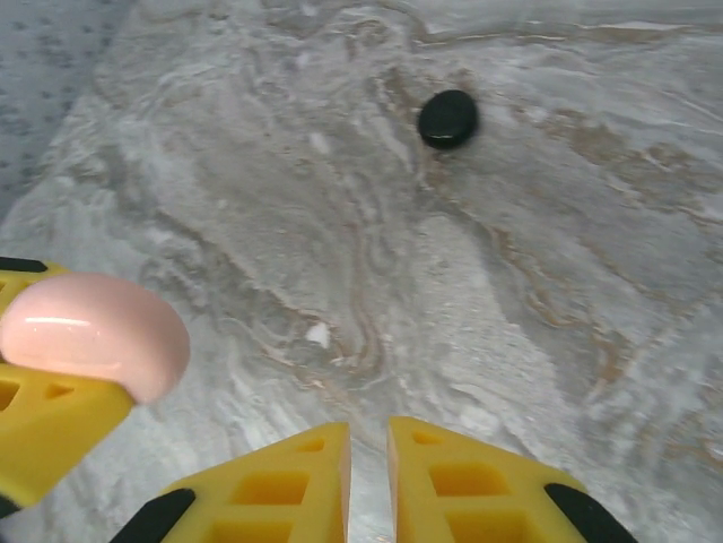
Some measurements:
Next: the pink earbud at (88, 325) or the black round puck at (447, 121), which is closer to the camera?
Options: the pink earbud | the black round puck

the pink earbud

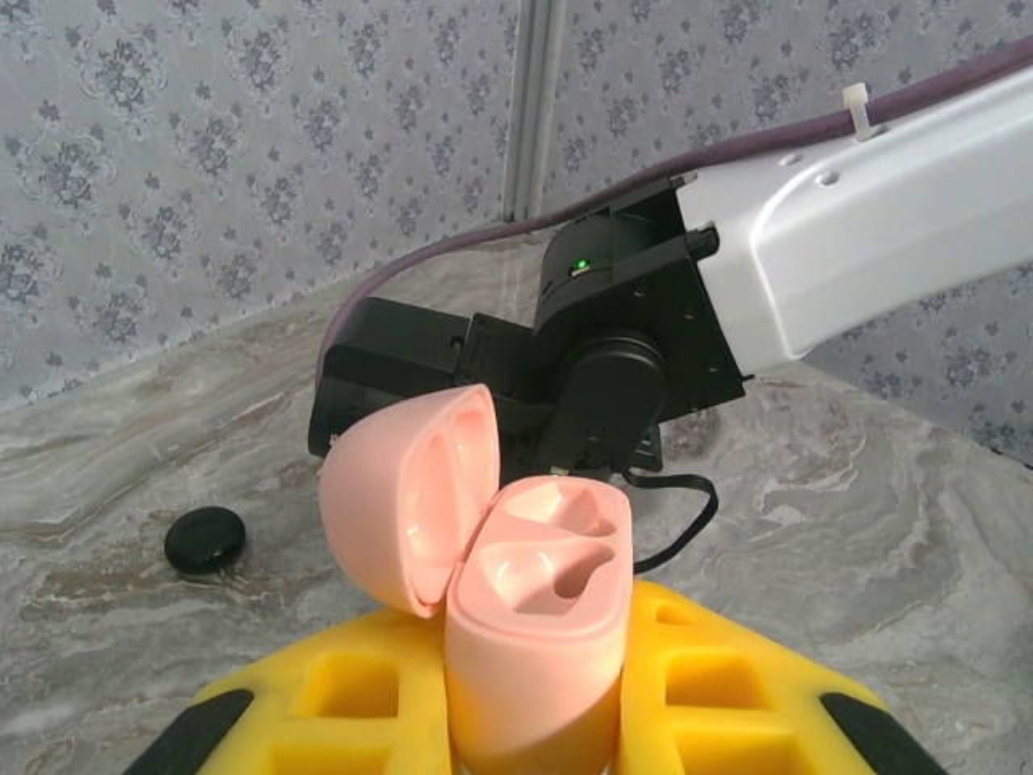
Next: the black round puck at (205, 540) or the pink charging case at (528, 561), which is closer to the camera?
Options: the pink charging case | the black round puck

the pink charging case

